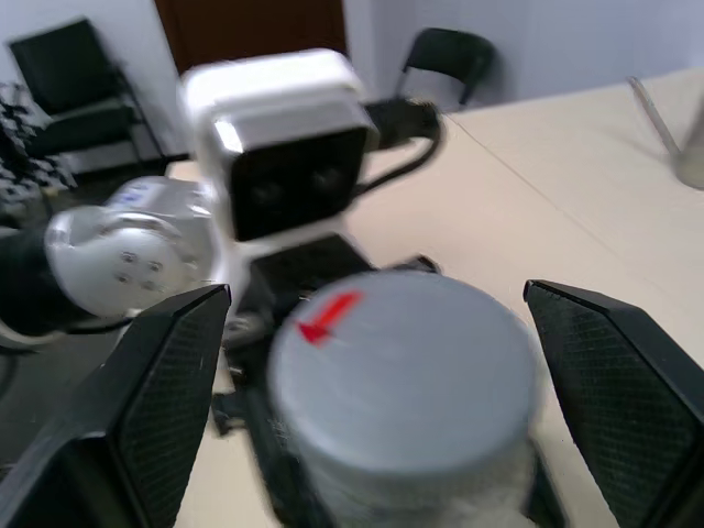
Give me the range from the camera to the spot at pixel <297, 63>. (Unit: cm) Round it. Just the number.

11

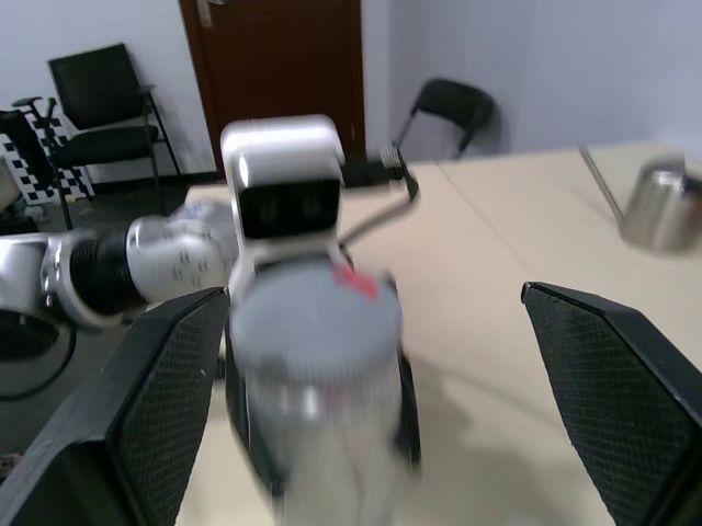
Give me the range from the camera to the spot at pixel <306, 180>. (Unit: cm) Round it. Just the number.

17

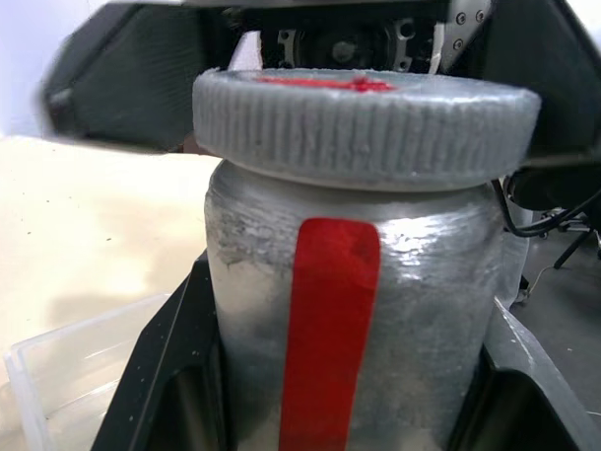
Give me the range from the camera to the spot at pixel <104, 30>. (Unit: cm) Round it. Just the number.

6

